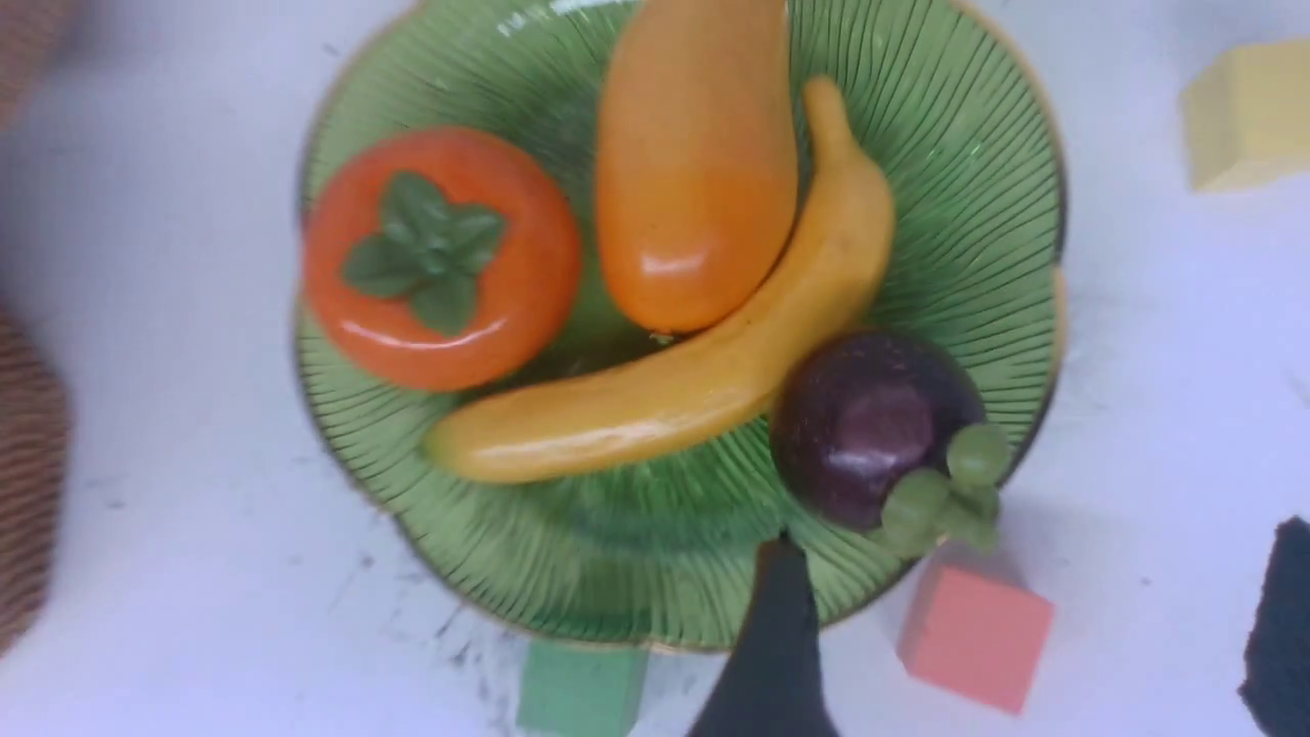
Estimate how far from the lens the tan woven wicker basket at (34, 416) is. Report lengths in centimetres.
approx. 36.4 cm

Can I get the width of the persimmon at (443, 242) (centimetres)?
approx. 8.7 cm

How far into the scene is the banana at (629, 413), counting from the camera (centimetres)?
approx. 29.8 cm

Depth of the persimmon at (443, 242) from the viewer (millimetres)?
approx. 291 mm

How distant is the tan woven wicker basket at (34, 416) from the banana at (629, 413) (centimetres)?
approx. 24.5 cm

